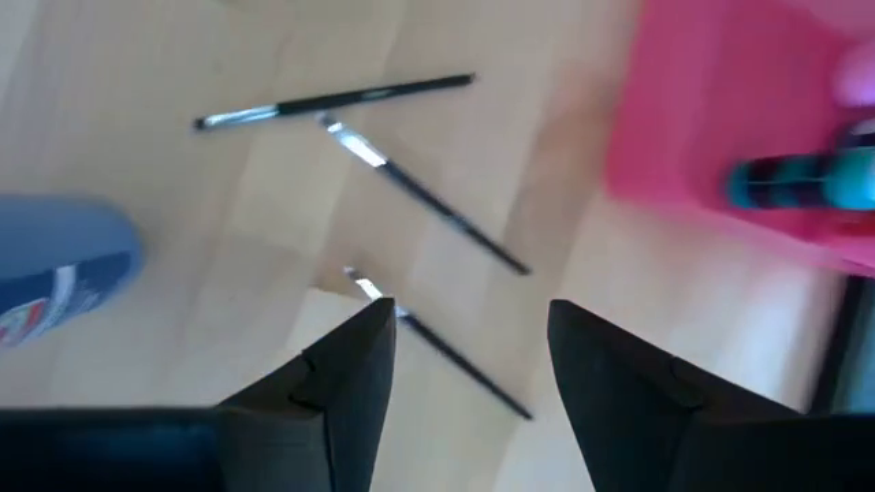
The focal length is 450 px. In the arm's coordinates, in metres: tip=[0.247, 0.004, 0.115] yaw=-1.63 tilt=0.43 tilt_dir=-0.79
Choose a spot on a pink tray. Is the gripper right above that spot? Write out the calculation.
Pink tray: pixel (728, 96)
Spot straight below the gripper: (381, 266)
Offset right in the image ≈ 0.237 m
Offset up in the image ≈ 0.110 m
Image right, in the arm's axes = (cos(yaw), sin(yaw)) = (cos(-1.63), sin(-1.63)) = (-0.059, -0.998)
Image up, in the arm's axes = (-sin(yaw), cos(yaw)) = (0.998, -0.059)
Move = offset right × image right + offset up × image up = 0.237 × (-0.059, -0.998) + 0.110 × (0.998, -0.059) = (0.096, -0.243) m
Goal = tip + move = (0.247, 0.004) + (0.096, -0.243) = (0.343, -0.239) m
Length of the move = √(0.096² + (-0.243)²) = 0.261 m
Lined up (within 0.02 m)? 0.261 ≥ 0.02, so no
